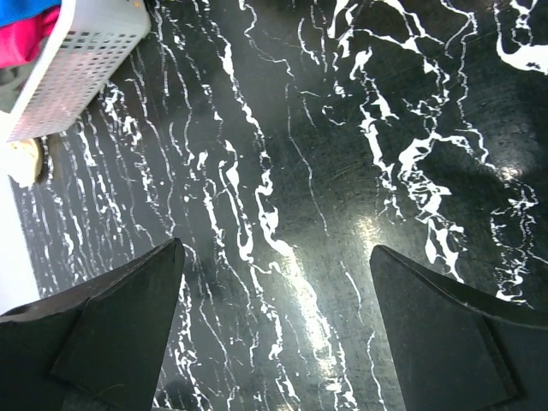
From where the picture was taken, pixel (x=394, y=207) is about 24.2 cm away.
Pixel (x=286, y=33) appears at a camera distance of 27.7 cm.
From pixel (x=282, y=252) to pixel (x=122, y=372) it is 21.9 cm.
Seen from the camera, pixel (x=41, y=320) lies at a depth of 6.8 cm.
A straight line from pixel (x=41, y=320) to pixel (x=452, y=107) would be 23.1 cm long.
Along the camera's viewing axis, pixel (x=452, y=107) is 21.1 cm out.
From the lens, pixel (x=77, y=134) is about 53.1 cm away.
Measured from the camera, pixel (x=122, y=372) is 9.6 cm away.
